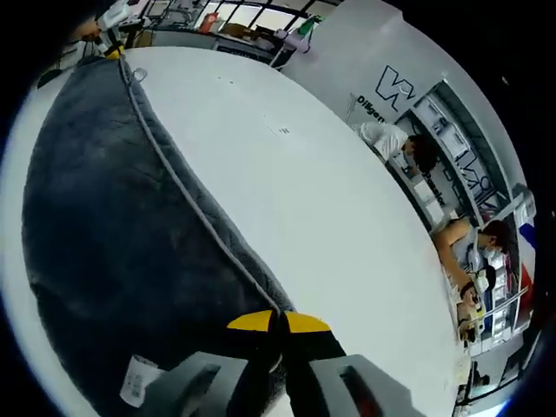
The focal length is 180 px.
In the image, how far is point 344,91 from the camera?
1838mm

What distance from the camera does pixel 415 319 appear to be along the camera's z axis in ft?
0.804

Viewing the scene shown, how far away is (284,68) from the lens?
1939 millimetres

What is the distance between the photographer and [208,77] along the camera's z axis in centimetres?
29.4

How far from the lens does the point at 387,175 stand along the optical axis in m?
0.609

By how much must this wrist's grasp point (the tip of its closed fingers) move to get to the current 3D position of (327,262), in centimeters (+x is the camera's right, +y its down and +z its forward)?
(4.1, -1.3, 6.2)

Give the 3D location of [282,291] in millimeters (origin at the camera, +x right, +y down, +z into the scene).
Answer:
(3, 53, 136)

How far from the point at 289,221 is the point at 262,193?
0.136 ft

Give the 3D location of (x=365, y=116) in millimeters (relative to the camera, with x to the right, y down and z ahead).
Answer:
(1123, -1391, 1887)

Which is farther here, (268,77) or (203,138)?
(268,77)

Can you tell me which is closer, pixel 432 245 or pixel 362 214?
pixel 362 214

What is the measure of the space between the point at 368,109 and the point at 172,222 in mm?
2560

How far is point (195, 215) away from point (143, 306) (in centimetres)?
7.5

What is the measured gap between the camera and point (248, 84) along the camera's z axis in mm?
370

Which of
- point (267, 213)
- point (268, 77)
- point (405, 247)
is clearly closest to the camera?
point (267, 213)

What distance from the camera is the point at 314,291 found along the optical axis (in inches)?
6.39

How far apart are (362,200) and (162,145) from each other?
0.334 meters

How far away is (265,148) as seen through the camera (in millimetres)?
240

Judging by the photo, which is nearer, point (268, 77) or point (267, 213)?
point (267, 213)

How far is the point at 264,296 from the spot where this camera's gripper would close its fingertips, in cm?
2.2

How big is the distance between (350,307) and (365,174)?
36.8cm

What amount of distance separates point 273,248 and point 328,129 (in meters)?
0.461

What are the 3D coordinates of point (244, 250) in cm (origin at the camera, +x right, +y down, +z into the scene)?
(-2.6, 2.0, 13.7)

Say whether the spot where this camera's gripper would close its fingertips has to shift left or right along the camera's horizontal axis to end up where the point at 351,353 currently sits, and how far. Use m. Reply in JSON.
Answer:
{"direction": "right", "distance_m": 0.064}

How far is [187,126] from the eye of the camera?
7.21 inches

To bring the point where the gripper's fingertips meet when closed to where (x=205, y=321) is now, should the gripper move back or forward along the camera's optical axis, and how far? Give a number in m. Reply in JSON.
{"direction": "back", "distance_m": 0.034}

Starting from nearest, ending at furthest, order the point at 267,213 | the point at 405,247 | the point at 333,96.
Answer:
the point at 267,213
the point at 405,247
the point at 333,96
